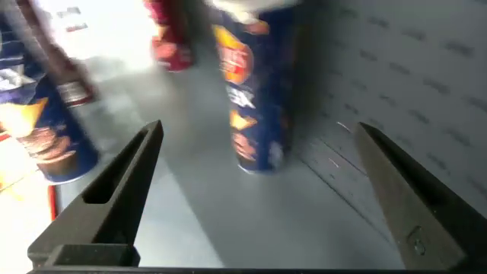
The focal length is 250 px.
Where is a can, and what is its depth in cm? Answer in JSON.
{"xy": [171, 49], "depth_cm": 47.9}
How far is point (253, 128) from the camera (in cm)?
26.9
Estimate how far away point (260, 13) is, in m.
0.186
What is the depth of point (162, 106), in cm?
44.5
